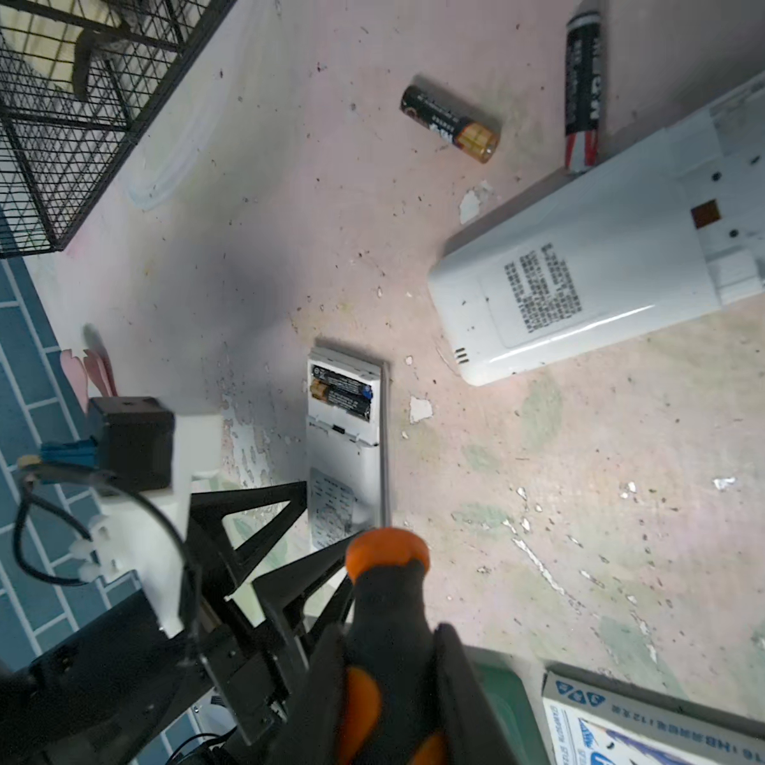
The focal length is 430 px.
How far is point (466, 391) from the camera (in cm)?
20.8
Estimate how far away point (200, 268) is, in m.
0.308
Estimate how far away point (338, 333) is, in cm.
24.7
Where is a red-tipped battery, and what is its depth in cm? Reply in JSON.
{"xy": [584, 46], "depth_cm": 13.5}
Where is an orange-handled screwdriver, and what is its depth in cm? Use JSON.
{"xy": [389, 723], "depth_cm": 6.5}
